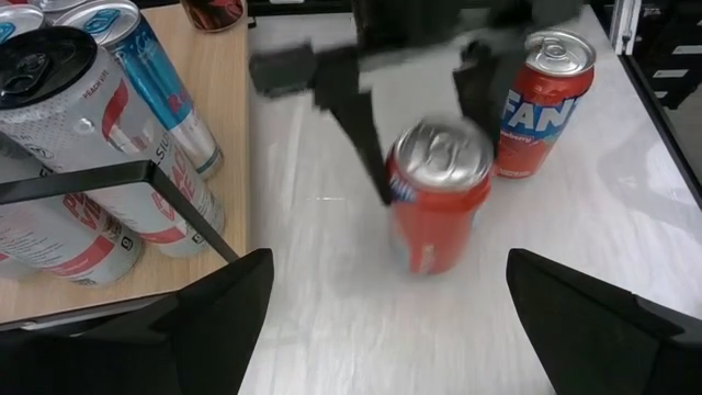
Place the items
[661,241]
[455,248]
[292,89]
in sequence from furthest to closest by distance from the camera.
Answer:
[661,241] → [455,248] → [292,89]

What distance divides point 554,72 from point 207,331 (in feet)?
0.88

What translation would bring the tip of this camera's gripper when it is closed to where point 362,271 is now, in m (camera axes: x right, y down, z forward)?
(-0.003, 0.041, 0.196)

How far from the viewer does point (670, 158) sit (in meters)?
0.34

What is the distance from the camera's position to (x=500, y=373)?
0.26 metres

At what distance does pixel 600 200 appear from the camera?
0.33 meters

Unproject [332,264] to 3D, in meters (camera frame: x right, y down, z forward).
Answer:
(-0.018, 0.055, 0.311)

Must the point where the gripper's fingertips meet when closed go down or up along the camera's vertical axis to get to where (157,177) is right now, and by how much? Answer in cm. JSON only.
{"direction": "up", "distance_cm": 2.9}

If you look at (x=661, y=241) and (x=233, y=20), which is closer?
(x=661, y=241)

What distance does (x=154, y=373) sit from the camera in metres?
0.06

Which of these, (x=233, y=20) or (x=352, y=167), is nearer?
(x=352, y=167)

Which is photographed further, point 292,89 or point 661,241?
point 661,241

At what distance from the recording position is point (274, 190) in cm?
35.5

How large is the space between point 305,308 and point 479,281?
14.6 cm

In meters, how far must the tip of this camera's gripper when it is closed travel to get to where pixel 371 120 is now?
0.10

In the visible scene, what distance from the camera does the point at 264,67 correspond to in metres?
0.16

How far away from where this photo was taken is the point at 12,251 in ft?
0.67

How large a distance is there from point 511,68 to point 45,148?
0.24m

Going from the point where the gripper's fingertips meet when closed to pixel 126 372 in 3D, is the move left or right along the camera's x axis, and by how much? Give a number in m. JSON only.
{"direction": "left", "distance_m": 0.042}

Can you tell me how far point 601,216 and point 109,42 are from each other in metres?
0.39

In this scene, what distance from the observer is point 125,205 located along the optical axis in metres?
0.20

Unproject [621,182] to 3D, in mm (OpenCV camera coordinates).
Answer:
(254, -18, 333)

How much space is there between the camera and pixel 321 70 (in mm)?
167

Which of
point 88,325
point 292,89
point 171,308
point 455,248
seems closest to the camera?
point 171,308

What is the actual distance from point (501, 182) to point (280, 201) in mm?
216

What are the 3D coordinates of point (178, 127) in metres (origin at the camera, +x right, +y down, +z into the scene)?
(-0.128, -0.054, 0.258)

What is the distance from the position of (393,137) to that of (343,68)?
21.5 cm
